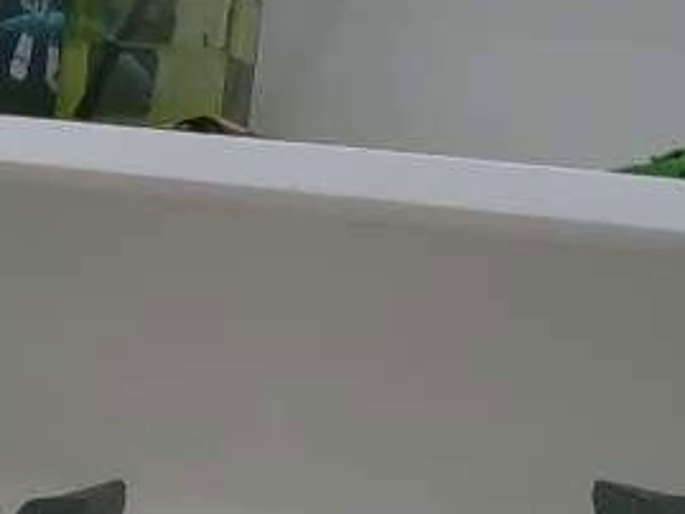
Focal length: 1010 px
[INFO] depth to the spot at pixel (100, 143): 0.37 m
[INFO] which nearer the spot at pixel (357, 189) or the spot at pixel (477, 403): the spot at pixel (357, 189)
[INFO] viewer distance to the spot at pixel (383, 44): 0.60 m
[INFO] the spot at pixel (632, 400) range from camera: 0.57 m
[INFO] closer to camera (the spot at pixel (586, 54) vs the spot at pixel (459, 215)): the spot at pixel (459, 215)
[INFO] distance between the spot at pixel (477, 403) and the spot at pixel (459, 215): 0.25 m
